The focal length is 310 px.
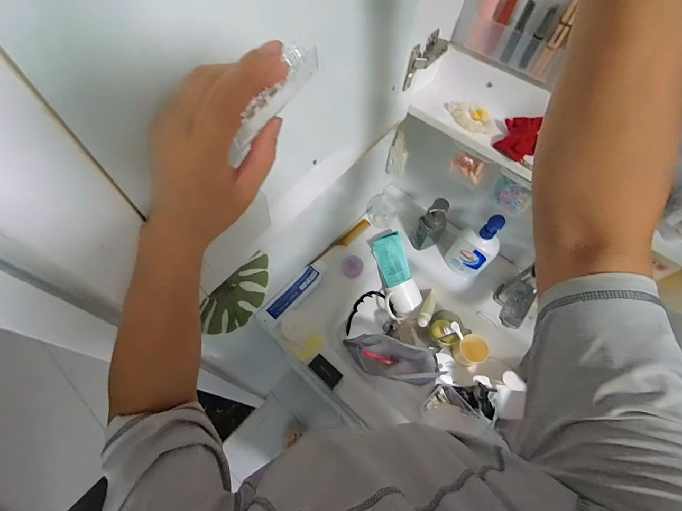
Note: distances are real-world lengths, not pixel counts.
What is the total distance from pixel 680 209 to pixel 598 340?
40.0 cm

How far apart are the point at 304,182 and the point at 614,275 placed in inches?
12.53

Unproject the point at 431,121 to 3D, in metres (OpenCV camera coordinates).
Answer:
(0.154, -0.230, 0.526)

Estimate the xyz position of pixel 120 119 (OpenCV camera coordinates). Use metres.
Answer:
(-0.123, -0.076, 0.171)

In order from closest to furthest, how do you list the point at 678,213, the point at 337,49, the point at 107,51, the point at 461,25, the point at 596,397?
1. the point at 107,51
2. the point at 596,397
3. the point at 337,49
4. the point at 678,213
5. the point at 461,25

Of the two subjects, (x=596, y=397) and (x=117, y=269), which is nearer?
(x=596, y=397)

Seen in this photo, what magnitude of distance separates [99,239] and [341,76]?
0.279m

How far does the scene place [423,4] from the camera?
1.262 feet

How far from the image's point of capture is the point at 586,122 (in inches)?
7.32

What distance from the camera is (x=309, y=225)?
671mm

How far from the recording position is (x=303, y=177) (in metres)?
0.390

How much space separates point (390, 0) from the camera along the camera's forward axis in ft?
1.036

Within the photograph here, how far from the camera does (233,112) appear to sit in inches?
6.17

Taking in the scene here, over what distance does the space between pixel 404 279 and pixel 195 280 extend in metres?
0.619

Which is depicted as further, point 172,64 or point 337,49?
point 337,49

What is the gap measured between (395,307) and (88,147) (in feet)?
2.406

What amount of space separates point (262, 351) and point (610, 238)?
1438mm

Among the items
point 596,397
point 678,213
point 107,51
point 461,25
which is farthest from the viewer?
point 461,25

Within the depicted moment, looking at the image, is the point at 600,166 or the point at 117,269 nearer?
the point at 600,166

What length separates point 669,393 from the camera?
0.178 meters

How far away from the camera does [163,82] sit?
0.170 metres

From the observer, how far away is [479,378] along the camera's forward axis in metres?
0.700

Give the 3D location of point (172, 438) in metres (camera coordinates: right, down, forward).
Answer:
(-0.141, 0.154, 0.257)
